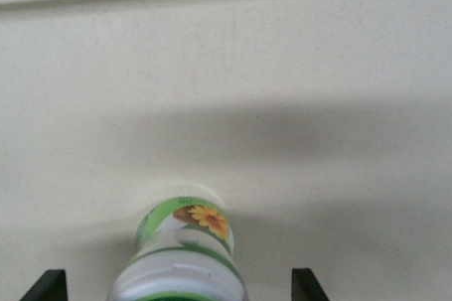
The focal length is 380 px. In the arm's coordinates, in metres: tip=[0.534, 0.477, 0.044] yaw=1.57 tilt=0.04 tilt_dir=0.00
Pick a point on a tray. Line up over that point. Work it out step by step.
Tray: pixel (336, 100)
Spot straight below the gripper: (181, 272)
Error right in the picture ≈ 0.077 m
Error up in the picture ≈ 0.064 m
Picture right, in the arm's axes = (cos(yaw), sin(yaw)) = (cos(1.57), sin(1.57)) = (0.001, 1.000)
Picture up, in the arm's axes = (-sin(yaw), cos(yaw)) = (-1.000, 0.001)
Move = error right * picture right + error up * picture up = 0.077 * (0.001, 1.000) + 0.064 * (-1.000, 0.001) = (-0.064, 0.077) m
Target = tip + move = (0.534, 0.477) + (-0.064, 0.077) = (0.470, 0.554) m
Length of the move = sqrt((-0.064)^2 + 0.077^2) = 0.100 m
Already lined up (within 0.02 m)? 0.100 >= 0.02, so no
